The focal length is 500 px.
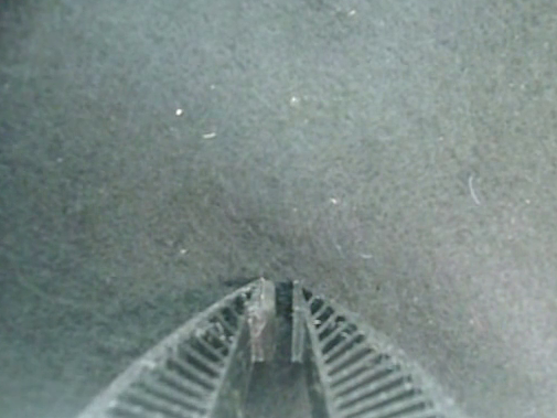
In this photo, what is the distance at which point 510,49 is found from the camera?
0.154m

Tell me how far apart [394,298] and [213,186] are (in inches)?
2.51

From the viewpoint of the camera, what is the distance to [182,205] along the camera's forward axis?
5.90 inches

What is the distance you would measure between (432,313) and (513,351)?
2.7 cm

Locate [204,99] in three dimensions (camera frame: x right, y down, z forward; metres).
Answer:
(-0.022, -0.033, 0.152)

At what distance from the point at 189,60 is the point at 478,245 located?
10.4 centimetres

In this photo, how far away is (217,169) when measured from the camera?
0.495 ft

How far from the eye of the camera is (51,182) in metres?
0.150

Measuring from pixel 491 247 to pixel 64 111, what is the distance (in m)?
0.134

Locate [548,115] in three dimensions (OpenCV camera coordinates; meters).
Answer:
(0.084, -0.029, 0.152)

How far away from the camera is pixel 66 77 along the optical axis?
15.2 centimetres

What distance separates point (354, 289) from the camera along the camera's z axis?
148 millimetres

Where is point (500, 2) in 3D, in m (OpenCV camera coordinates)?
(0.070, -0.065, 0.155)

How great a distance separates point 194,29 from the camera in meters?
0.154

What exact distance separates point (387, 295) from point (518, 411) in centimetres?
5.3

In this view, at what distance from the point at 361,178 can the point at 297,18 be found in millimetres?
53

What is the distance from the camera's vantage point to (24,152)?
5.94 inches

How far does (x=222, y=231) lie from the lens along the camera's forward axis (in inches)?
5.88
